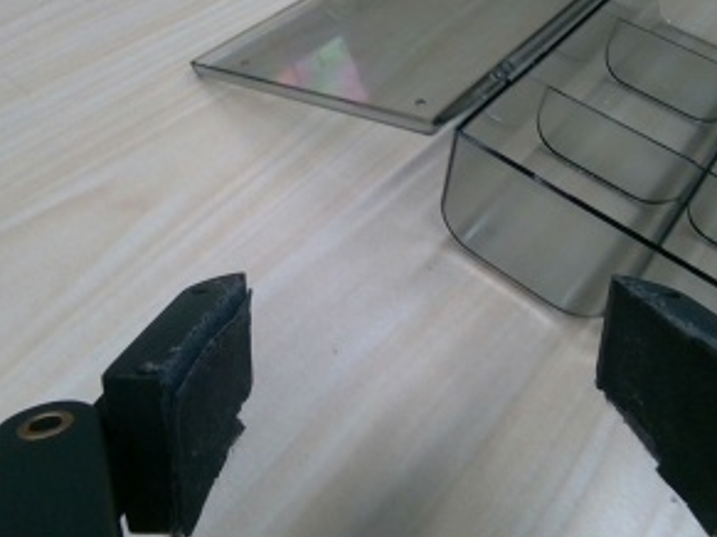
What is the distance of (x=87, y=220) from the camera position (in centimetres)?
18.3

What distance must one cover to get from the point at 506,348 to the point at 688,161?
0.379ft

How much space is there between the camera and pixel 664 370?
0.254 ft

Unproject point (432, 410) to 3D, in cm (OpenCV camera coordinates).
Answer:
(2.1, 4.0, 14.9)

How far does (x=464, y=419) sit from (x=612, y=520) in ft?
0.147

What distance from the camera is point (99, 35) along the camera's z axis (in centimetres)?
23.9

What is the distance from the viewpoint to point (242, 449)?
142 millimetres

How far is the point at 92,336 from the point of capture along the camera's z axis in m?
0.160

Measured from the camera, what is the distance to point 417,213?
18.7cm

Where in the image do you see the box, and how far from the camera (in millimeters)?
[548,245], 159 millimeters

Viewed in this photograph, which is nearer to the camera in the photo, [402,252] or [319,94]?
[402,252]

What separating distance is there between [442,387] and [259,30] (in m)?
0.181

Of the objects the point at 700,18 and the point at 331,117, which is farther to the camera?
the point at 700,18

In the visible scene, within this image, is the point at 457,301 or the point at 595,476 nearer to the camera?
the point at 595,476

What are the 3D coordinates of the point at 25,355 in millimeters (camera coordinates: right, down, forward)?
(-95, 25, 156)

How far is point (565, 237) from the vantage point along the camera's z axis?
158 mm

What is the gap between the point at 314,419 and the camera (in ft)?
0.482

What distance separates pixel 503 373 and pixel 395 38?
163 mm
